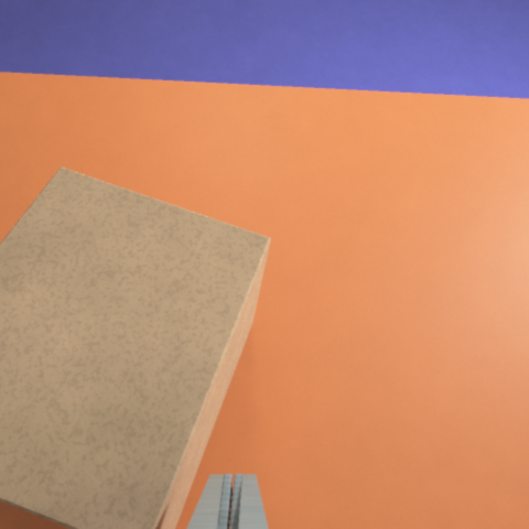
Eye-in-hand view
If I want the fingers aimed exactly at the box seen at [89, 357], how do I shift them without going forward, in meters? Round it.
0.05 to the left, 0.03 up

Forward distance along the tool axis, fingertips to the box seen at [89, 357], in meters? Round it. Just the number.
0.02

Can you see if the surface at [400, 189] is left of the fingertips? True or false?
false

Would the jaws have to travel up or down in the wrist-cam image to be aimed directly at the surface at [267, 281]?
up

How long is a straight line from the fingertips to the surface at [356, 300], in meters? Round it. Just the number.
0.16

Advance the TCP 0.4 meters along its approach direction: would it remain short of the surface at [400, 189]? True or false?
false

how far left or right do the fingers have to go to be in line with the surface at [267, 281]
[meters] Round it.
0.01 to the right

